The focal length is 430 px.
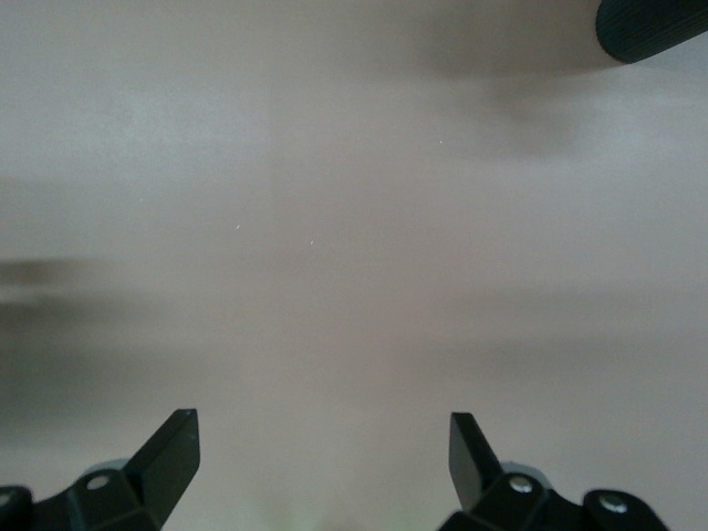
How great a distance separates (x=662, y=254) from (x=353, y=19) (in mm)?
505

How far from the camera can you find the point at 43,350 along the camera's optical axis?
0.593m

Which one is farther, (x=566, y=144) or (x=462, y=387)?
(x=462, y=387)

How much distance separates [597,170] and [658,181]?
8.2 centimetres

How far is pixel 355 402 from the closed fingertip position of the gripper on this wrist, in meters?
0.462

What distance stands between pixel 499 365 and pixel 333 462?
278 millimetres

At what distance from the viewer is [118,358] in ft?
1.954

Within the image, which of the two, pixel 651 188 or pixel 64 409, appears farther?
pixel 64 409

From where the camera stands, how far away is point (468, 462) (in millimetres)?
123

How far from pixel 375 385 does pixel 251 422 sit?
0.186m

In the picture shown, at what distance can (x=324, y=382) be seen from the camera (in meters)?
0.601

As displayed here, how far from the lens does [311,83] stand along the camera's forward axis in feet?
1.744

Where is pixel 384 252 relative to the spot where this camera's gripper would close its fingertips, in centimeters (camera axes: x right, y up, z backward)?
(4.7, 7.9, -40.5)

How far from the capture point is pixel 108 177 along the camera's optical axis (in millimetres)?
552

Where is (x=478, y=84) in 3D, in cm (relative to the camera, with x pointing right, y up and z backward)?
(15.2, 22.8, -53.2)

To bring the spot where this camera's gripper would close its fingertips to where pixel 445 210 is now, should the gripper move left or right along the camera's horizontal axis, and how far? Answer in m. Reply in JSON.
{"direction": "right", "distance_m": 0.126}

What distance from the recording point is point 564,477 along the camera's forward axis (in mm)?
626

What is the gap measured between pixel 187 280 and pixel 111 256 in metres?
0.106

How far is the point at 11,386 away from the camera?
0.602 meters

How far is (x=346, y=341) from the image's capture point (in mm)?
591

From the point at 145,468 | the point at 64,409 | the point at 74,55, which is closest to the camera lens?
the point at 145,468

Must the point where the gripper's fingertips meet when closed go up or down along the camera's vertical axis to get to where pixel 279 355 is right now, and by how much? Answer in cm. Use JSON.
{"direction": "down", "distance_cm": 6.3}

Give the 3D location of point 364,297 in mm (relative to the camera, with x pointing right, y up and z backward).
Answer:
(11, -40, -580)

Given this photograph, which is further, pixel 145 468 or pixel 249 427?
pixel 249 427

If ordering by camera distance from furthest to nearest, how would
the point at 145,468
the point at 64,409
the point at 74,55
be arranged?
the point at 64,409 → the point at 74,55 → the point at 145,468

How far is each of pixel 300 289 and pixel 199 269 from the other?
137 millimetres

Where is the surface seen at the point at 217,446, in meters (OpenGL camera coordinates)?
(-0.203, -0.261, -0.619)
